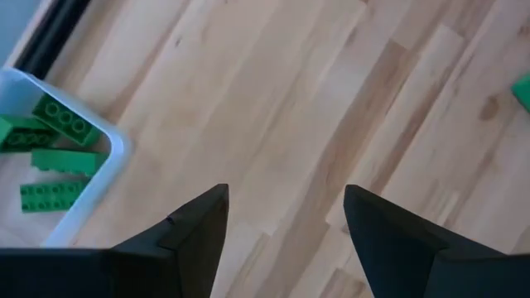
**Question:** What lateral offset separates the green block @ (52, 112) from the gripper's fingertips? Answer in a sentence.
**Answer:** The left-right offset of the green block @ (52, 112) with respect to the end effector is 242 mm left.

**Question:** remaining end effector advance to the green block @ (52, 112)? Answer in a sentence.
**Answer:** In the pointing direction, the distance still to close between the jaws and the green block @ (52, 112) is 186 mm.

